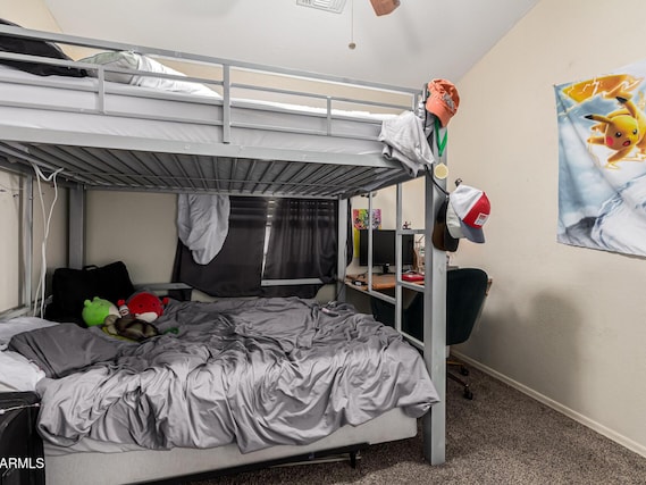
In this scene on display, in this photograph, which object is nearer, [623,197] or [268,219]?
[623,197]

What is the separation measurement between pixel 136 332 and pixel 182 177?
998 mm

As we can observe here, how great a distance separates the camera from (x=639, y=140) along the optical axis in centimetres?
174

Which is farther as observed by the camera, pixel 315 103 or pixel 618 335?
pixel 315 103

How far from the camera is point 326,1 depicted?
223 centimetres

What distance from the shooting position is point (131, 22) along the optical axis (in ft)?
7.37

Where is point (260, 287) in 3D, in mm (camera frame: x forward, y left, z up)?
(3011, 571, -417)

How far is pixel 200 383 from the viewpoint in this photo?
1387 mm

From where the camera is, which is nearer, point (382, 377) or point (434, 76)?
point (382, 377)

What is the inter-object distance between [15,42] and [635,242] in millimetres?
2949

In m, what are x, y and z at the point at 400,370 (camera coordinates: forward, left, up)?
(1.60, -0.38, -0.63)

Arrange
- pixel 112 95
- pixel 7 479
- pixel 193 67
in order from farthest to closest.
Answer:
pixel 193 67 → pixel 112 95 → pixel 7 479

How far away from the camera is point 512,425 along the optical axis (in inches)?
79.1

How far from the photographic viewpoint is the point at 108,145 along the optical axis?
1.21 meters

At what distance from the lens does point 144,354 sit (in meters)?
1.66

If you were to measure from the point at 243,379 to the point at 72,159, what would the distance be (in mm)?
1451

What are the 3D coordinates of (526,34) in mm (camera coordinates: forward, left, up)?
(2440, -1527, 1560)

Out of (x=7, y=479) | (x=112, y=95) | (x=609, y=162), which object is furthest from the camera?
(x=609, y=162)

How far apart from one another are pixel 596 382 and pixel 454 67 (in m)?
2.67

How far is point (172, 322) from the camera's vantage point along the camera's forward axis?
2261 millimetres

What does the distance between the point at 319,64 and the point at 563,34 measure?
5.75 feet

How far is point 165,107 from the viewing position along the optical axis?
1.29 metres

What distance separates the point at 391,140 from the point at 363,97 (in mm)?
1990
